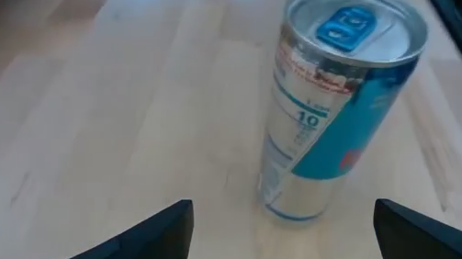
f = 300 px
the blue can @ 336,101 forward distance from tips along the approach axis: 1.9 centimeters
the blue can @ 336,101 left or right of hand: Right
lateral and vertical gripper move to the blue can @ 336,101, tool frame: 2.3 centimeters right / 3.8 centimeters up
